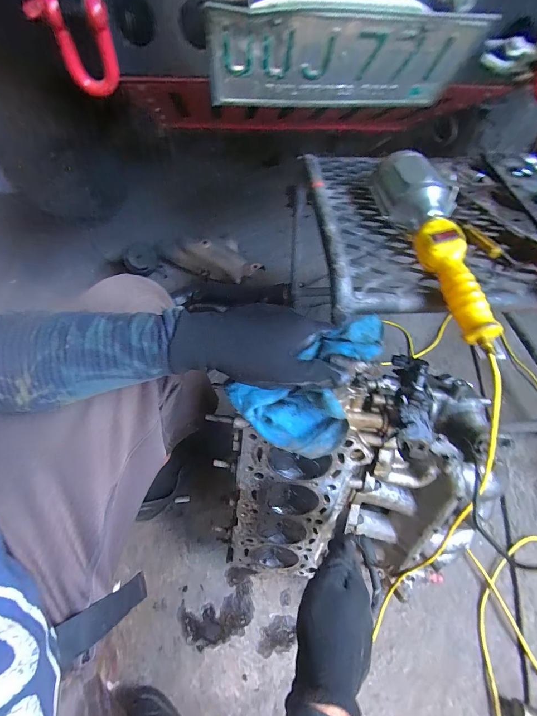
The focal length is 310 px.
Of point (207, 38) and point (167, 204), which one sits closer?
point (207, 38)

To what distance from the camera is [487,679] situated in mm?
533

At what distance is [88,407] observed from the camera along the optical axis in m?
0.33

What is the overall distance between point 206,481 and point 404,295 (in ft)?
1.84

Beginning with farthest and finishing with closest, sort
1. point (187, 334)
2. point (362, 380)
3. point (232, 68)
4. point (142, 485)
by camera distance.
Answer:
1. point (232, 68)
2. point (142, 485)
3. point (362, 380)
4. point (187, 334)

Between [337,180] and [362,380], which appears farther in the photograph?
[337,180]

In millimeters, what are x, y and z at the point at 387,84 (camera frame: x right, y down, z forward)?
(191, -437, 491)

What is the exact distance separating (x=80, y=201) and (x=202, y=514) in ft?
4.43

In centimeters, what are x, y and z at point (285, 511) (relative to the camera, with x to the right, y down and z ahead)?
(2.5, 21.8, 44.6)

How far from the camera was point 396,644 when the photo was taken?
0.56m

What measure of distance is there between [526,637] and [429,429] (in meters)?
0.57

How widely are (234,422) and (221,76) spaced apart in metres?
0.54

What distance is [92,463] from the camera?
33.5 centimetres

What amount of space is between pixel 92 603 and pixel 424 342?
3.337 ft

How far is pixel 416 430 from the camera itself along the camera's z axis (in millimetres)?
325

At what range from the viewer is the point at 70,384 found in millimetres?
269

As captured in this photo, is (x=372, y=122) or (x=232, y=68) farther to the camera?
(x=372, y=122)

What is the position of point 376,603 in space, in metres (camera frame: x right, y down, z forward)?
(0.160, 0.362, 0.467)

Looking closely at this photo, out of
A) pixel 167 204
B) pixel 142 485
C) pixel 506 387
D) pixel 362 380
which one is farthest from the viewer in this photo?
pixel 167 204

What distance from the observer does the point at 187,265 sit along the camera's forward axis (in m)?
1.13

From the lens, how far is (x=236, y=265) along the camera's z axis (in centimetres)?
104.6

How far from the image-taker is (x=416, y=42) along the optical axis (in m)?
0.42

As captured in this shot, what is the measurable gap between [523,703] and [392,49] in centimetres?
100.6
